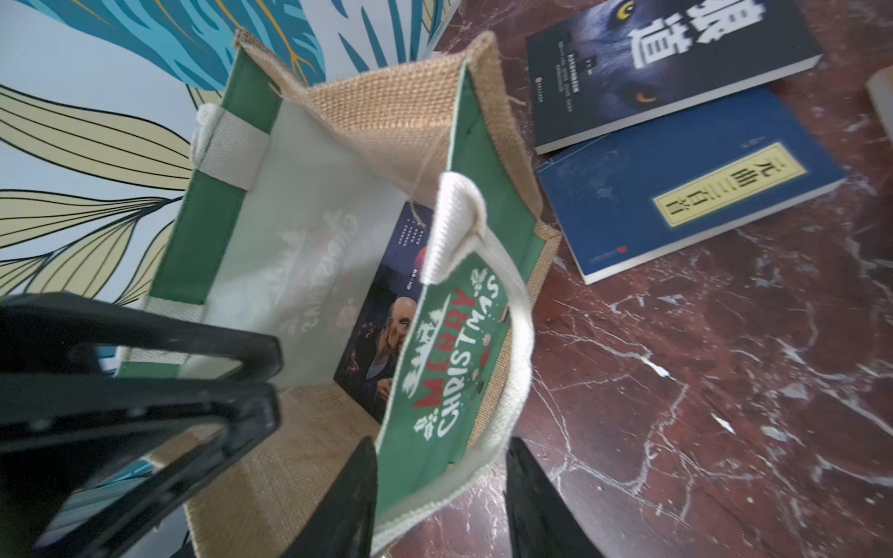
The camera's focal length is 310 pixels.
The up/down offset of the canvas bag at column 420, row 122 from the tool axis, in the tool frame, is 8 centimeters up.
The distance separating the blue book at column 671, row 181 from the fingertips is 30 centimeters.
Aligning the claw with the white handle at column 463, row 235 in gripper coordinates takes 1 centimeter to the right and 5 centimeters up.
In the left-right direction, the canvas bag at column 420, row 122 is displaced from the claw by 1 centimeter to the left.
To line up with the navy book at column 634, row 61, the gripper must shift right.
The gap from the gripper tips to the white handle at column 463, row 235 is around 7 centimeters.
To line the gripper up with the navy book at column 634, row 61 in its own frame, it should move 19 centimeters right and 12 centimeters up.
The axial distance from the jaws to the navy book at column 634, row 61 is 30 centimeters.
